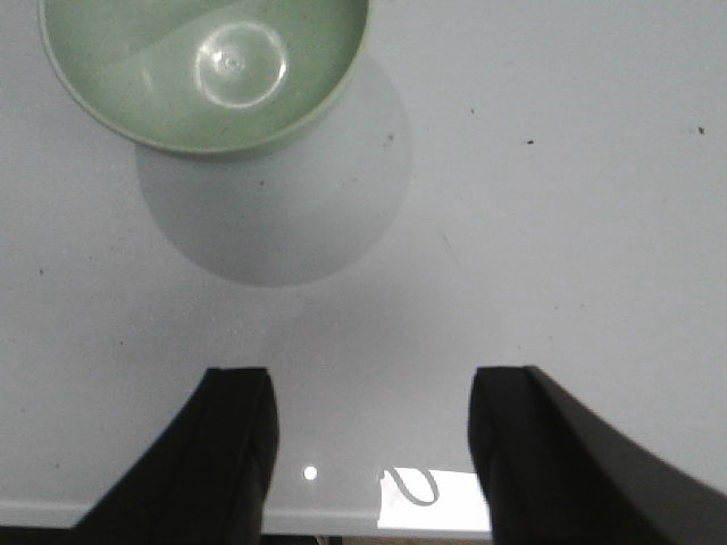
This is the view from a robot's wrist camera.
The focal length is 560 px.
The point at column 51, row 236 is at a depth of 0.27 m.
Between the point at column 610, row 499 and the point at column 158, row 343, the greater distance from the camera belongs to the point at column 158, row 343.
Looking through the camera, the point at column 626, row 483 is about 0.07 m away.
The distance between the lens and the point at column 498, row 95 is 0.29 m.
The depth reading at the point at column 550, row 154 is 0.29 m.
